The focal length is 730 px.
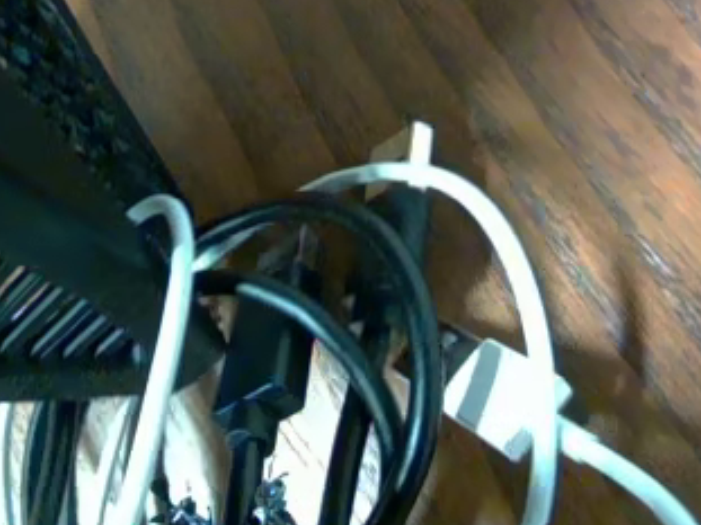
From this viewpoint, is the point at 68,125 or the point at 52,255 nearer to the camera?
the point at 52,255

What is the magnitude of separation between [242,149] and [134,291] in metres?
0.055

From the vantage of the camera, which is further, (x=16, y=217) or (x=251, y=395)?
(x=251, y=395)

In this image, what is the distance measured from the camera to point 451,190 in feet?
0.418

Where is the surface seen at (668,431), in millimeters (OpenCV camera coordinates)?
(46, 25, 117)

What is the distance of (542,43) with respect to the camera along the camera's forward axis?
0.131 metres

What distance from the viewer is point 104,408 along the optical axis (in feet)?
0.471

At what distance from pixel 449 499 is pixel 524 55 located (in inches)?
2.95

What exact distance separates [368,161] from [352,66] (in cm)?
1.8

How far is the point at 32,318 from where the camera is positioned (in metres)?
0.092

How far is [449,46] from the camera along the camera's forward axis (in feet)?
0.445

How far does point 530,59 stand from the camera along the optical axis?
131mm

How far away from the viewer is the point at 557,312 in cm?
12.4

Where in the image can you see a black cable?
(260, 375)

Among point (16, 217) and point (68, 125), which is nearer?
point (16, 217)

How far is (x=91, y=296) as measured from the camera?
0.091m

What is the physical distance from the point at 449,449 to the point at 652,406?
0.100 ft

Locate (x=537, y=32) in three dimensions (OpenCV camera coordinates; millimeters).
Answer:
(30, -38, 132)
